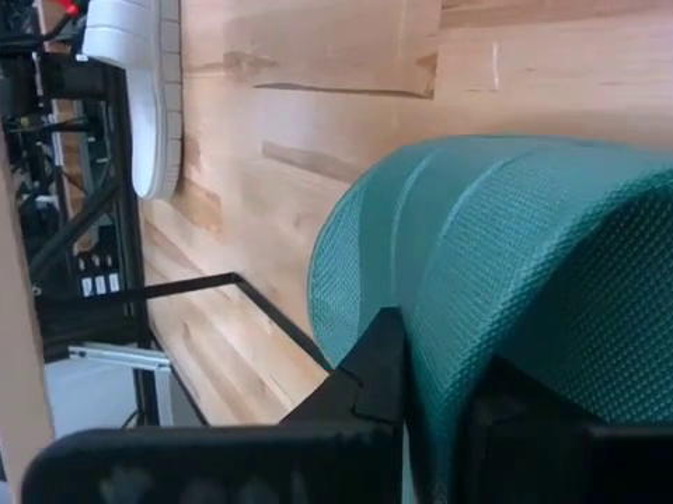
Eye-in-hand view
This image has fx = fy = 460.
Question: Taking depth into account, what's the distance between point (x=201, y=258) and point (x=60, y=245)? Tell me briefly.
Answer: About 0.294 m.

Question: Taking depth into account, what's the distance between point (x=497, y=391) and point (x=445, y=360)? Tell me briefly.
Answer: About 0.013 m.

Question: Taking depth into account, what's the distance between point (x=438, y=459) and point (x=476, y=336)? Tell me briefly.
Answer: About 0.023 m.

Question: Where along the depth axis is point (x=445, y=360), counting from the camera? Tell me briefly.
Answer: It's about 0.077 m away.

